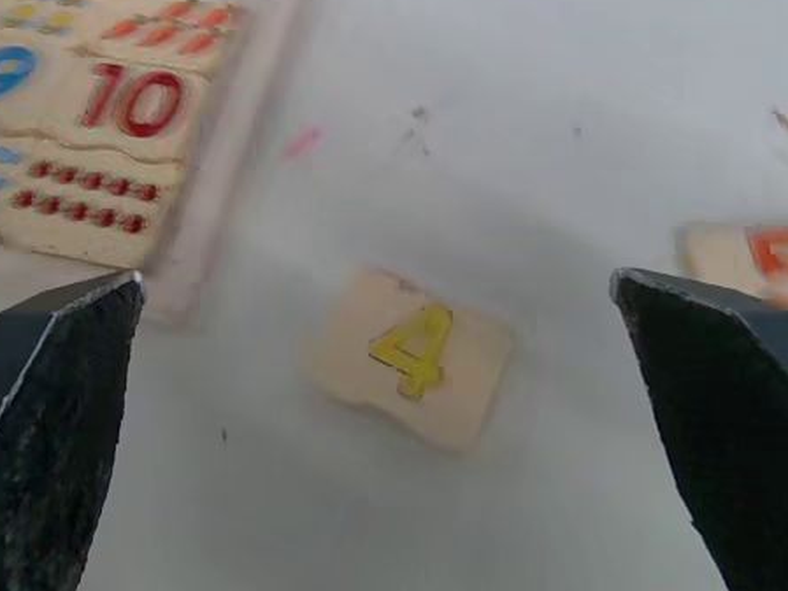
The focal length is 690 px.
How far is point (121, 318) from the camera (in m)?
0.094
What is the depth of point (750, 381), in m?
0.071
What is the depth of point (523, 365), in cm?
13.9
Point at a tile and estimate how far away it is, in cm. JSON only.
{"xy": [408, 355], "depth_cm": 14.0}
